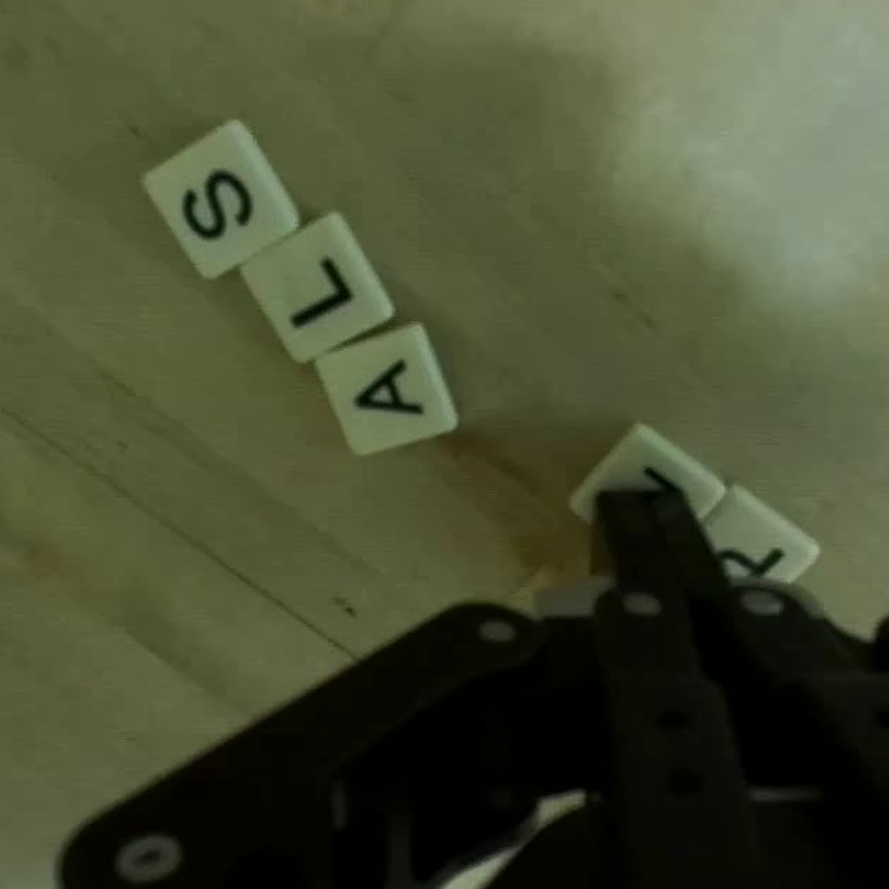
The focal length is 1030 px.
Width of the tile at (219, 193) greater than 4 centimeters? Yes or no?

No.

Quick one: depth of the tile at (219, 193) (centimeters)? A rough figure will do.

16 centimeters.

